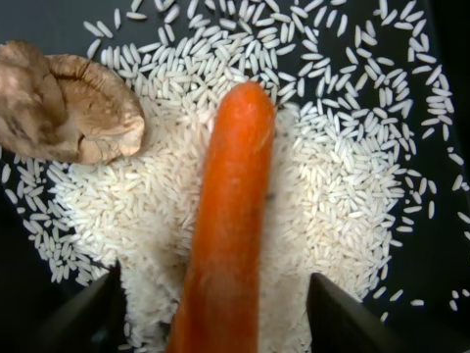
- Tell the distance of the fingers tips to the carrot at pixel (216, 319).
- 0.010 meters
